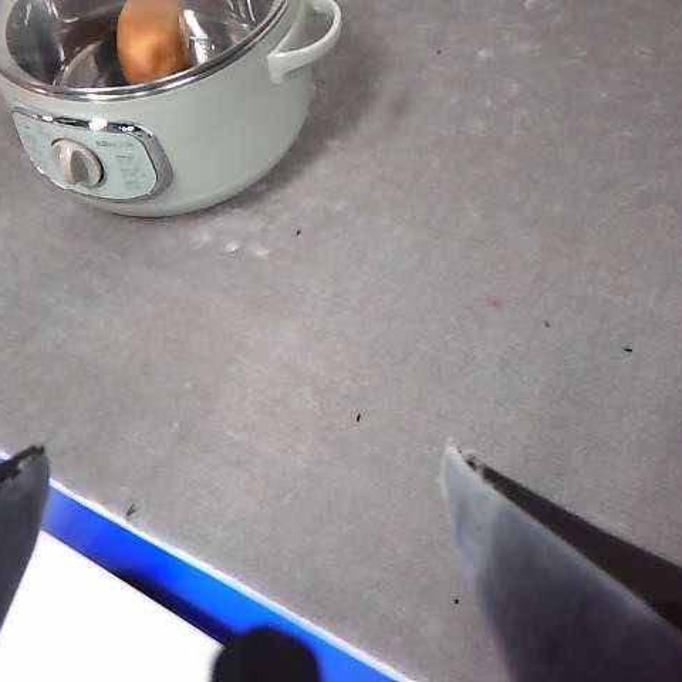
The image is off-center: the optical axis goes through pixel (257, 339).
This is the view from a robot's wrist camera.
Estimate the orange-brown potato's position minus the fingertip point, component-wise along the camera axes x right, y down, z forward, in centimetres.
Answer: [-8.0, -24.8, 35.8]
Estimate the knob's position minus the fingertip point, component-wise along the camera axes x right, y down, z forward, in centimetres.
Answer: [-12.6, -14.8, 32.3]
